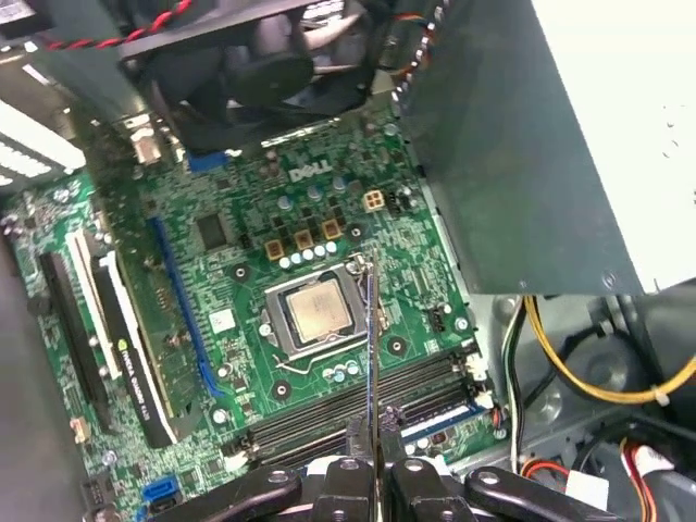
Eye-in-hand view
[request] Measure how far point (x=218, y=165) and the expansion card at pixel (x=132, y=338) are from each other.
[reply] 4.8 inches
[request] Estimate the camera's range to the CPU socket at pixel (x=317, y=313).
[reply] 10.2 inches
[request] What's the as-the-crow-flies distance from the fan at pixel (x=262, y=56) to the CPU socket at pixel (x=317, y=313)?
[reply] 5.8 inches
[request] The expansion card at pixel (x=132, y=338) is how far from the camera?
[reply] 7.3 inches
[request] What's the distance to the fan at pixel (x=262, y=56) from the camera position?
[reply] 6.1 inches
